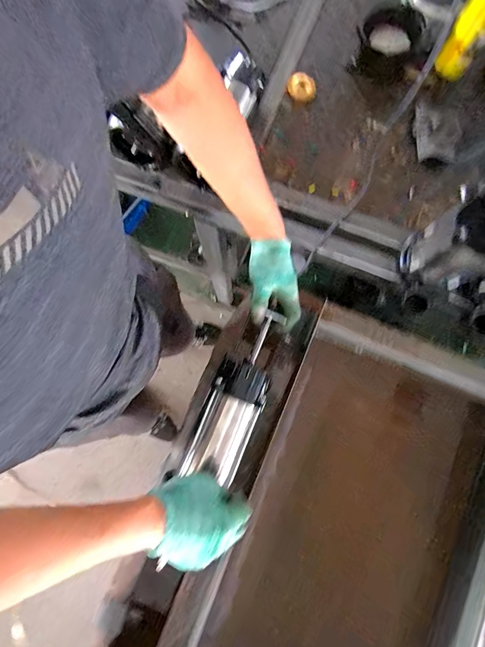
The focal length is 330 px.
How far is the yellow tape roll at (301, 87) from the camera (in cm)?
70.4
